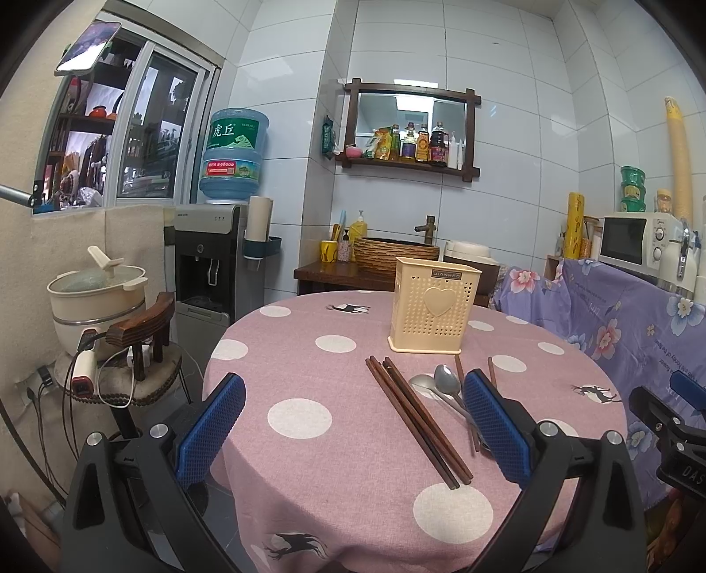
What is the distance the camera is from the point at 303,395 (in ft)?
1.015

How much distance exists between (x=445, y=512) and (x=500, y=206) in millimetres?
1485

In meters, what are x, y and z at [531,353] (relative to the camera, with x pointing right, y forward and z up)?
(0.371, 0.461, -0.137)

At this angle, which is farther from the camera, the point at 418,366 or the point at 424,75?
the point at 424,75

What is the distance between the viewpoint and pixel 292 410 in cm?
27.9

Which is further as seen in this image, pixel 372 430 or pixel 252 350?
pixel 252 350

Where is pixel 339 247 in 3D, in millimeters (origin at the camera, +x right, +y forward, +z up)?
(-69, 1364, 198)

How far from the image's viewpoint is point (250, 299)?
3.619ft

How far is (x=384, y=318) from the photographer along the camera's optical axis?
2.025 feet

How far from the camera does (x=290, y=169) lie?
3.527ft

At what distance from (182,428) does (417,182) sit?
4.863ft

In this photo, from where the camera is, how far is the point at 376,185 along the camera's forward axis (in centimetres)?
140.4

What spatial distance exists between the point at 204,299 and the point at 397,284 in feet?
2.894

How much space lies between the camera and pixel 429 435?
9.60 inches

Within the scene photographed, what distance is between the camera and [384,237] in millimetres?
1453

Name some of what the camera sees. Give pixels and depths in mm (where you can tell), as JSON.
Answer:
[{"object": "window", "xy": [131, 131]}, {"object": "water dispenser", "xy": [209, 260]}, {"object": "round table", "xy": [309, 353], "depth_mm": 417}]

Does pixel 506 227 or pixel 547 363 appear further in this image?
pixel 506 227

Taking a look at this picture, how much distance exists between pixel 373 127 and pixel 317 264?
85.1 cm
